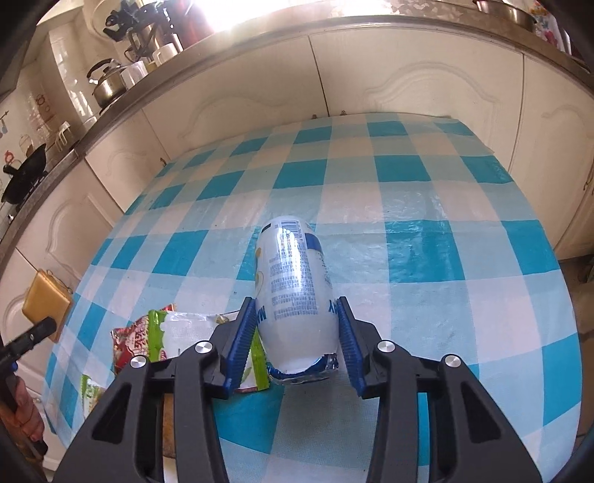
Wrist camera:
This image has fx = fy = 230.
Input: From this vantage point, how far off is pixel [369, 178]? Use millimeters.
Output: 216 millimeters.
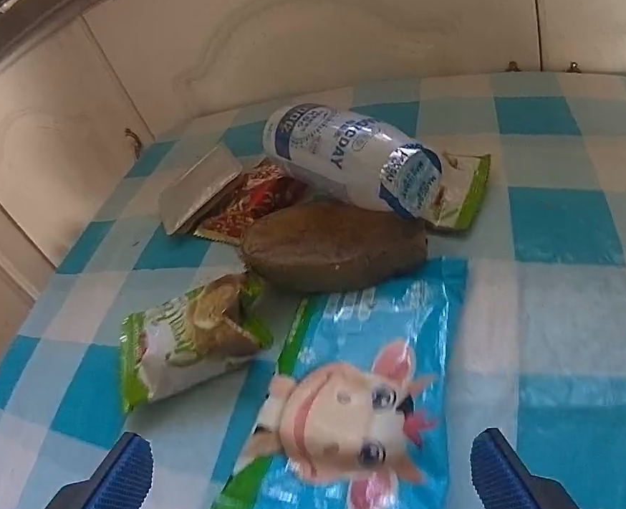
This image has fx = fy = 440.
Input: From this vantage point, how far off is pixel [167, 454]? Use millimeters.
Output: 165 millimeters.
